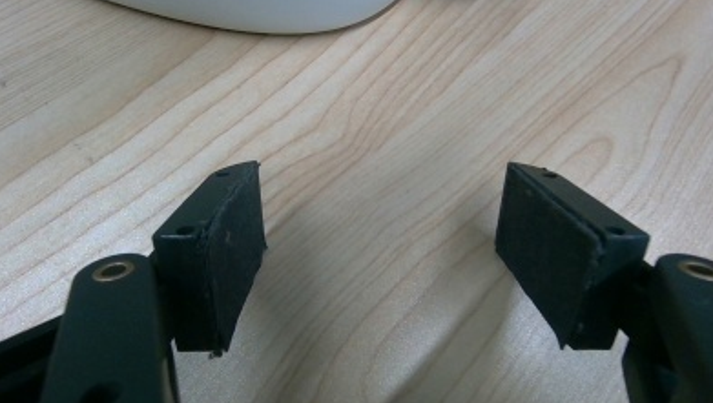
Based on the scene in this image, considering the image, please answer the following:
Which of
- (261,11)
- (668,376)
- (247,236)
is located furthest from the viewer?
(261,11)

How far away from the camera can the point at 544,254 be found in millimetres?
75

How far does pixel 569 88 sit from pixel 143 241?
0.457 feet

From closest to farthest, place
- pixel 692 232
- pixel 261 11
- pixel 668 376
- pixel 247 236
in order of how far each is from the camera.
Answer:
pixel 668 376 < pixel 247 236 < pixel 692 232 < pixel 261 11

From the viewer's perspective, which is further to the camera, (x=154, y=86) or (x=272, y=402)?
(x=154, y=86)

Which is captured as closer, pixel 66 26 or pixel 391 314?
pixel 391 314

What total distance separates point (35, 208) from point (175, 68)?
0.06 meters

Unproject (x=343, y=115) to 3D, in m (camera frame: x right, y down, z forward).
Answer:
(-0.004, -0.027, 0.124)

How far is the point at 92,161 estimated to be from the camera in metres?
0.12

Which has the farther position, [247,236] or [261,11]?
[261,11]

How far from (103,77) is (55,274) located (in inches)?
2.63

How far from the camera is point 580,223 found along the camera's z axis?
2.59 inches

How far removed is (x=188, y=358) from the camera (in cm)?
9.2

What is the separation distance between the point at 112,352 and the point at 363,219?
0.226 feet

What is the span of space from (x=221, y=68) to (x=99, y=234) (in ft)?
0.21

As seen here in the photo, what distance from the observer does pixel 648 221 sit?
0.11m

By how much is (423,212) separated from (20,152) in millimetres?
121

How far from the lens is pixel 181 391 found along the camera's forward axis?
9.0 cm

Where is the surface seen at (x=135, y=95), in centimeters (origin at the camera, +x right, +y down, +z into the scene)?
(-7.1, -3.4, 12.6)

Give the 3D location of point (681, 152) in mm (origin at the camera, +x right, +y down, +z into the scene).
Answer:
(99, -15, 120)

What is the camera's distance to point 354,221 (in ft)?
0.36

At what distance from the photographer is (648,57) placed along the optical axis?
13.7 centimetres

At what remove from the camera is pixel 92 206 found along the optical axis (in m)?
0.11
